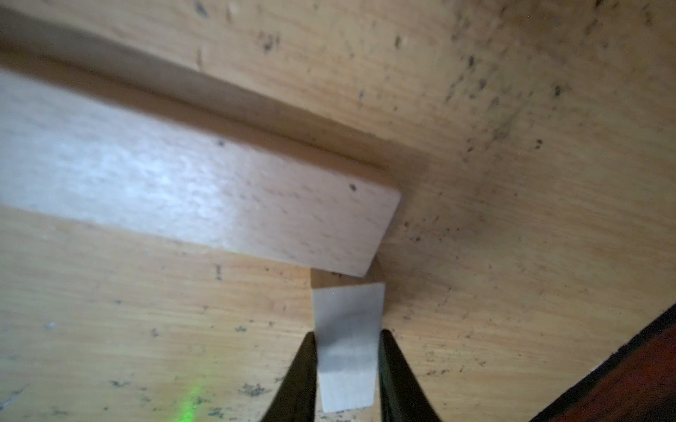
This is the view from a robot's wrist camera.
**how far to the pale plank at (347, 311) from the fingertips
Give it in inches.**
1.0 in

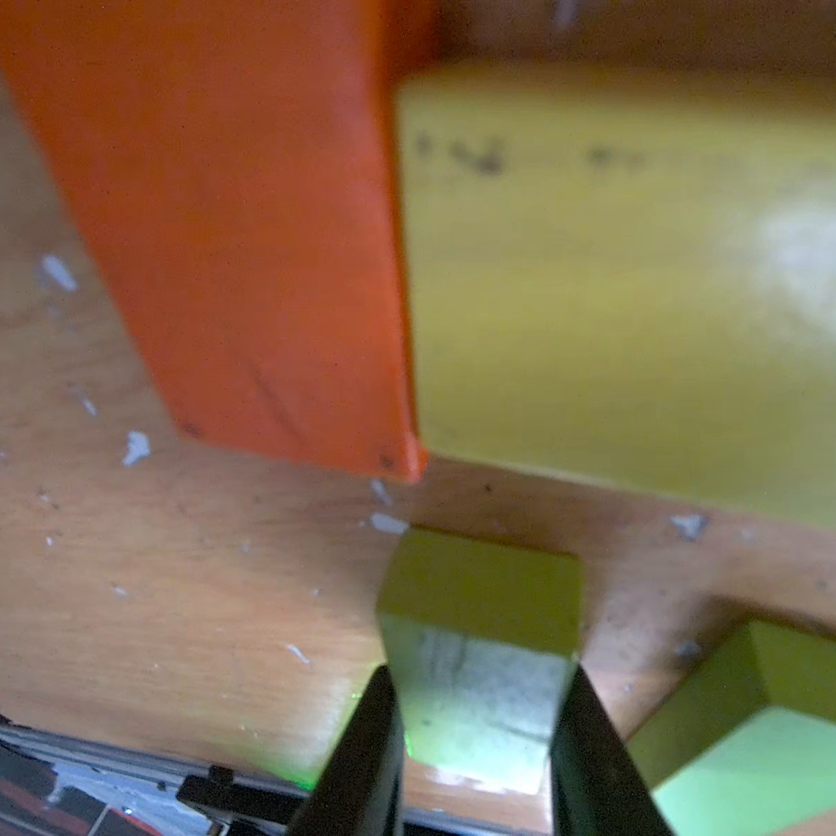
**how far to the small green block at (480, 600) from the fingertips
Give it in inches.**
1.5 in

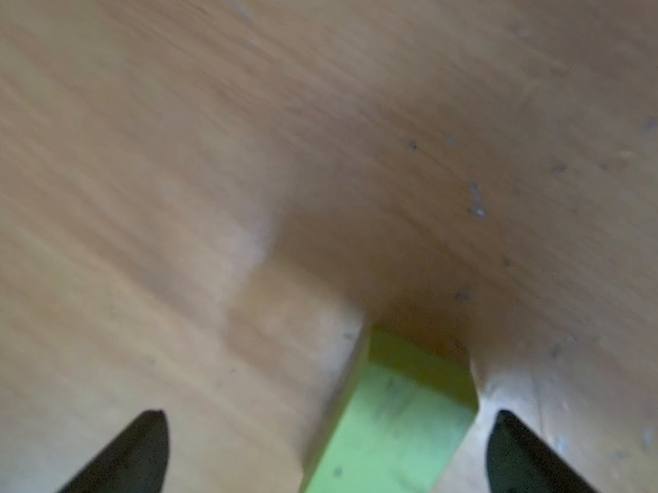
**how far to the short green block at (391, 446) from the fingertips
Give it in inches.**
0.8 in

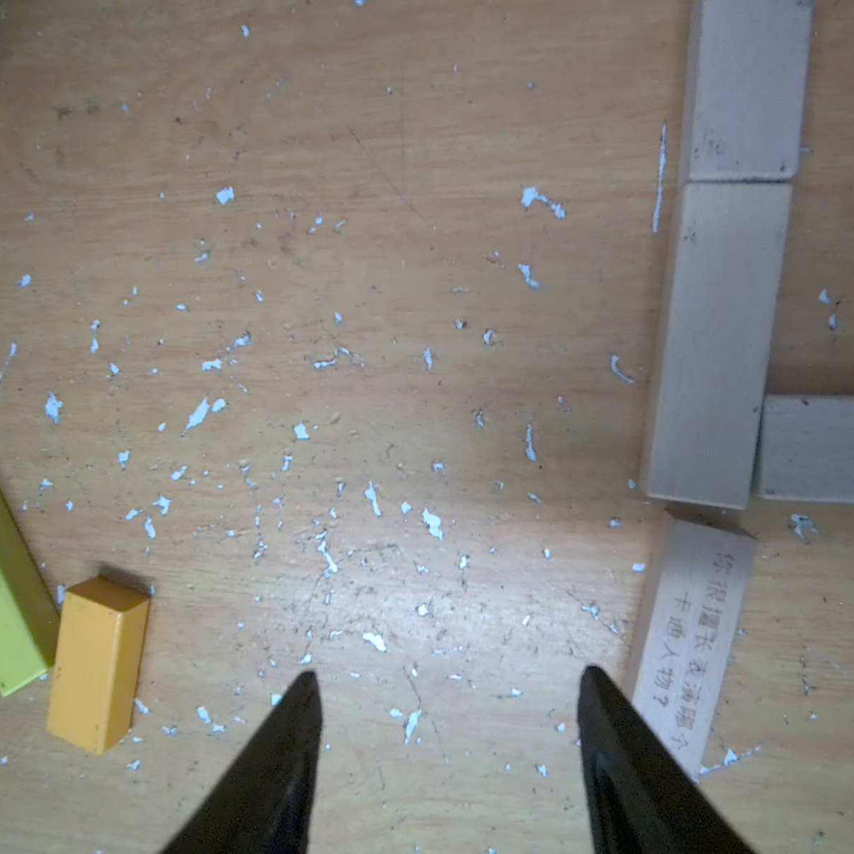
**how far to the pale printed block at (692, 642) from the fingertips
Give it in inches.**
3.8 in

